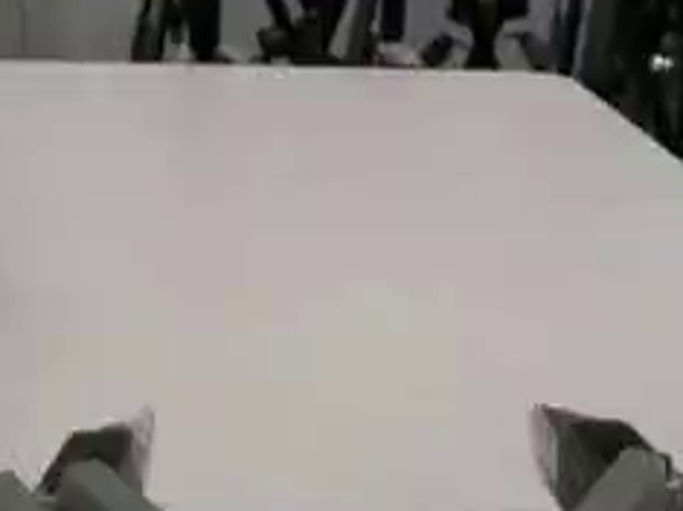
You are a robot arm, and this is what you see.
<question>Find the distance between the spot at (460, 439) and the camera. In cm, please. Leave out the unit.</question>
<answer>32</answer>
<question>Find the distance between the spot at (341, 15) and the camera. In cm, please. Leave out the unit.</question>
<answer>127</answer>
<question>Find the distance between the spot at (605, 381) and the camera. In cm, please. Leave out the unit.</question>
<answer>36</answer>
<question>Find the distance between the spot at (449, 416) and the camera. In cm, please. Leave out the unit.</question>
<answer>33</answer>
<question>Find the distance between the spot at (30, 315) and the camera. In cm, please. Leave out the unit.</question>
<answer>37</answer>
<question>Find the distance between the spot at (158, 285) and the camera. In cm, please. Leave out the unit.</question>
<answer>40</answer>
